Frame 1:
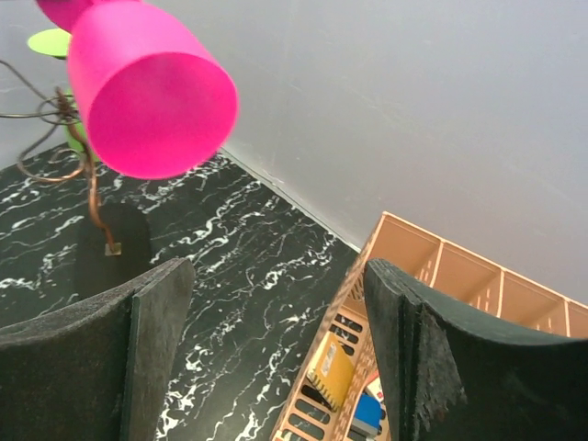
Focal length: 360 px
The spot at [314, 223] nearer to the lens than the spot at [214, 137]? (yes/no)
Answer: no
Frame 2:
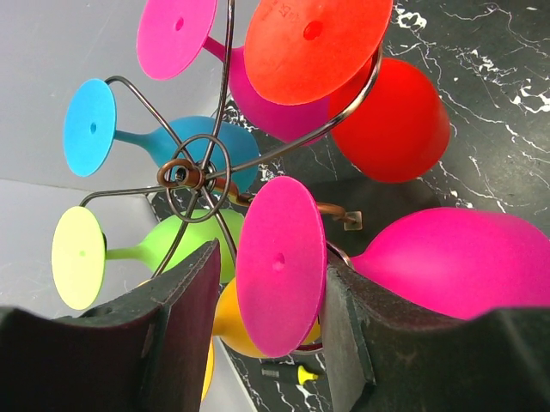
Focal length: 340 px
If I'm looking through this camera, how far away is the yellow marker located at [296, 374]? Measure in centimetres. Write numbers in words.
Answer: forty-nine centimetres
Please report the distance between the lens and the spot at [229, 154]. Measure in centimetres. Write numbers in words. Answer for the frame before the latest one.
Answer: eighty-eight centimetres
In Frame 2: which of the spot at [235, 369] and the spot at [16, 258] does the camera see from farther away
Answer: the spot at [235, 369]
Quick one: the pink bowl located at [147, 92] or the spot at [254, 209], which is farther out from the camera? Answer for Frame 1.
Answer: the spot at [254, 209]
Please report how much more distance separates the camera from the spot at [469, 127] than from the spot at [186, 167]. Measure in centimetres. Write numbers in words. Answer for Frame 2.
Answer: twenty-one centimetres
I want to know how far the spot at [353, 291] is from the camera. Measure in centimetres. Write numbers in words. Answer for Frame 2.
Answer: nine centimetres
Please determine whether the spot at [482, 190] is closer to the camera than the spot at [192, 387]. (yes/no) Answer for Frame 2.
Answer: no
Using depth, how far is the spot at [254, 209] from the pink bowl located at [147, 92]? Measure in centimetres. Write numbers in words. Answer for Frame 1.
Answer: fifty-nine centimetres
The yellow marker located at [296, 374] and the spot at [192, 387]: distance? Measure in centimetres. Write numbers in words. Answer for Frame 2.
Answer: forty-four centimetres
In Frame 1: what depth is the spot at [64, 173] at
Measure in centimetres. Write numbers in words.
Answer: seventy-five centimetres
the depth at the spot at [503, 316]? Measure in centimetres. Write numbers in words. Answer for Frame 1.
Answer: fifty centimetres
